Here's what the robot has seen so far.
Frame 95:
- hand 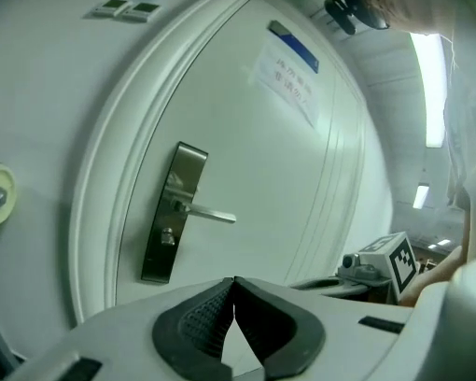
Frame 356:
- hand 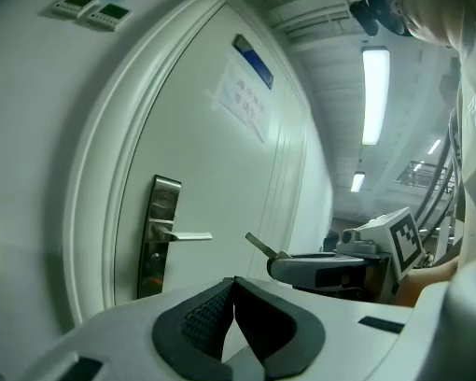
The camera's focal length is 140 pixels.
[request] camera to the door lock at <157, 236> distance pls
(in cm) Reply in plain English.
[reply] About 29.4 cm.
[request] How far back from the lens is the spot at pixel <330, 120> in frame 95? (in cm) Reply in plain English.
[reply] The camera is 57.0 cm from the spot at pixel <330, 120> in frame 95.
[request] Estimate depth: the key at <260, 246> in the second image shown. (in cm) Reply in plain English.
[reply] 16.4 cm.
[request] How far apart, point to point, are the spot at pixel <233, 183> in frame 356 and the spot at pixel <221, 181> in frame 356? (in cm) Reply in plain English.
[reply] It comes to 5.9 cm.
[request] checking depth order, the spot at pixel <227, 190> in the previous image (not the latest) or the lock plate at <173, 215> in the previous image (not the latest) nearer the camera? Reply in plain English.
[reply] That would be the lock plate at <173, 215> in the previous image (not the latest).
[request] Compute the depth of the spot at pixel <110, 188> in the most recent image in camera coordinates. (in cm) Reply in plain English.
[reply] Its depth is about 21.9 cm.
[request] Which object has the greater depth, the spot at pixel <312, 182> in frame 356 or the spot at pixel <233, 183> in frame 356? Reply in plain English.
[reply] The spot at pixel <312, 182> in frame 356 is further.
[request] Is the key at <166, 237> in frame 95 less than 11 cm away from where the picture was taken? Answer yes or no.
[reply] No.
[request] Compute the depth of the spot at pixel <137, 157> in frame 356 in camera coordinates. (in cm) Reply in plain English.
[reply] It's about 26.3 cm away.
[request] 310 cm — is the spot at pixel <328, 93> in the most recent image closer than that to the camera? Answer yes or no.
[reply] Yes.
